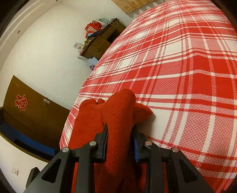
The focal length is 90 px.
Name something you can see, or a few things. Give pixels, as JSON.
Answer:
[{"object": "brown door", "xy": [26, 110]}]

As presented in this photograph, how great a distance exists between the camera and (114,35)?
1679 mm

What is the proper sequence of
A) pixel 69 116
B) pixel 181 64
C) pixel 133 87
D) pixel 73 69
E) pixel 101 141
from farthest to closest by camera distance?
pixel 73 69 > pixel 69 116 > pixel 133 87 > pixel 181 64 > pixel 101 141

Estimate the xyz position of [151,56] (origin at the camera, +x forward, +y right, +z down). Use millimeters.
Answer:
(187, 77, -108)

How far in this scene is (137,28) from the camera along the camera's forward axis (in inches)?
15.03

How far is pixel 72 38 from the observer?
1.505 meters

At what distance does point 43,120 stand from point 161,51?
6.490 feet

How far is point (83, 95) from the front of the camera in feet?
1.312

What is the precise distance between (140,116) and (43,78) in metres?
2.020

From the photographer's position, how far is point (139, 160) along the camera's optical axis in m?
0.062

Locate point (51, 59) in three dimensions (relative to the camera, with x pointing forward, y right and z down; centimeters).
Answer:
(133.7, -142.2, -88.0)

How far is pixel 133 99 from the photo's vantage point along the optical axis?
0.108m

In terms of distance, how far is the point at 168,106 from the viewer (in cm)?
11.0

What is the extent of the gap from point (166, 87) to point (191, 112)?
5.9cm

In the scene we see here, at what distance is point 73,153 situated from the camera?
0.065m

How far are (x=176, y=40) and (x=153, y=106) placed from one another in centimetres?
17.1

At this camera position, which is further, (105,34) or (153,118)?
(105,34)

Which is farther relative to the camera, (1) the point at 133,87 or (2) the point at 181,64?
(1) the point at 133,87
